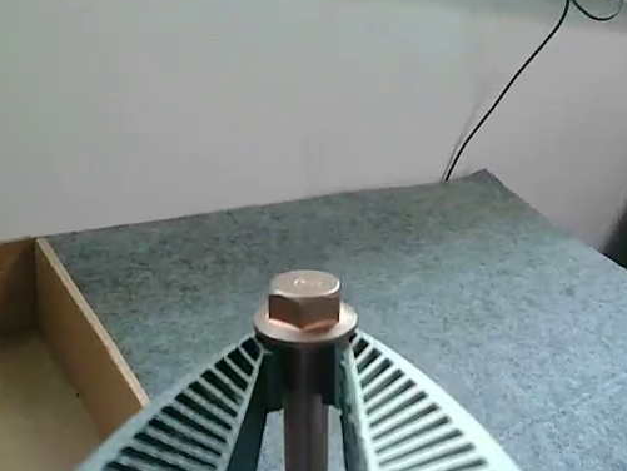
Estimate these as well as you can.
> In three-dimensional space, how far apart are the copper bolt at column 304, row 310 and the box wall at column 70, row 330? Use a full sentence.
The distance of the copper bolt at column 304, row 310 from the box wall at column 70, row 330 is about 223 mm.
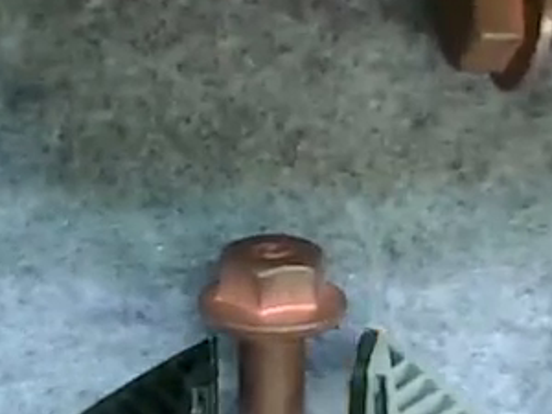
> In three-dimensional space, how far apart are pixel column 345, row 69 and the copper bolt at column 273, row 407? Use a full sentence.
The distance of pixel column 345, row 69 from the copper bolt at column 273, row 407 is about 48 mm.
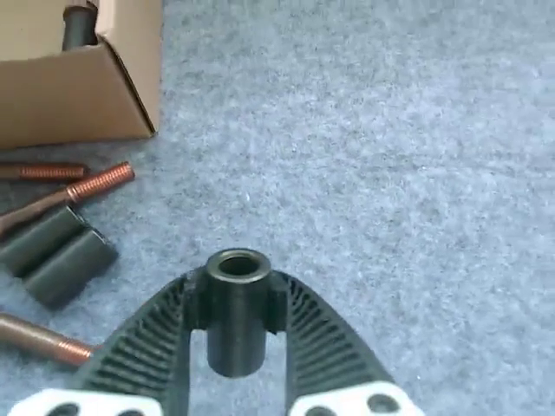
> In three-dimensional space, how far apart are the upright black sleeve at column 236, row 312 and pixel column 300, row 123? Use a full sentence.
The distance of the upright black sleeve at column 236, row 312 from pixel column 300, row 123 is about 124 mm.
